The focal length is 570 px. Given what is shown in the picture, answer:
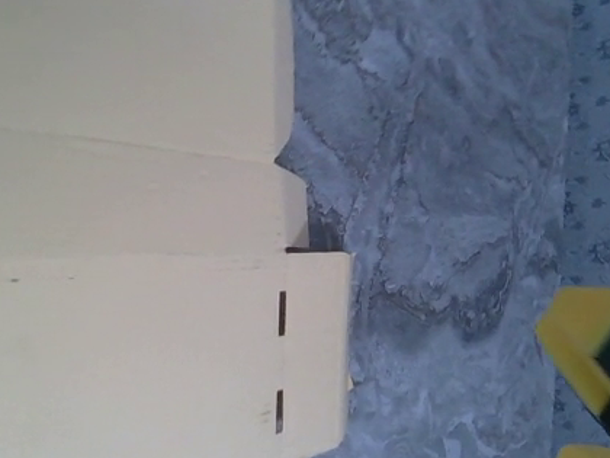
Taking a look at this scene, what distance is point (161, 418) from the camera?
0.669 ft

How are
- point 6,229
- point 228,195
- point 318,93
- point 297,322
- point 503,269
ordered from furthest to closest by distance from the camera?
point 503,269 → point 318,93 → point 297,322 → point 228,195 → point 6,229

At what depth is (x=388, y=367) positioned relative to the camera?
1.203 feet

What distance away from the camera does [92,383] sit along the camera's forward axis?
0.596 feet

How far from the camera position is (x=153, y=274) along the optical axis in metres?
0.201

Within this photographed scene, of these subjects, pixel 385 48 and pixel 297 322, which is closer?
pixel 297 322

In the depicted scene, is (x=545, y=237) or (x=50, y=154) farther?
(x=545, y=237)

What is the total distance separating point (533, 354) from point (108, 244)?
19.12 inches

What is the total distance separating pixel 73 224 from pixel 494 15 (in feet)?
1.371

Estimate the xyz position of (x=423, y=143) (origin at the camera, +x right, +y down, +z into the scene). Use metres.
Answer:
(0.079, -0.057, 0.397)

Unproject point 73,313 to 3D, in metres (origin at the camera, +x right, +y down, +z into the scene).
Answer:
(-0.075, 0.027, 0.177)

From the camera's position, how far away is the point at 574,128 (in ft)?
2.214

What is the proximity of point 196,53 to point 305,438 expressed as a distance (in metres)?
0.179

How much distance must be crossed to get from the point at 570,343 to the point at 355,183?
140mm

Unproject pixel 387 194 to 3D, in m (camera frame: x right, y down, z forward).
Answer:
(0.051, -0.021, 0.364)

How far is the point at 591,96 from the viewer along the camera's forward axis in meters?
0.671

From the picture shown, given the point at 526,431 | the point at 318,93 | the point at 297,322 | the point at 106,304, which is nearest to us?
the point at 106,304

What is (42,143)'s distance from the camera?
174 mm

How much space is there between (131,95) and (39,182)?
0.048 m

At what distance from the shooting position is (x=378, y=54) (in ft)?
1.168

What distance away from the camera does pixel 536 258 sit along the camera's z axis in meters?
0.565

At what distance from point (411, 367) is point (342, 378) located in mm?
113

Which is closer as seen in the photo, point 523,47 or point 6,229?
point 6,229
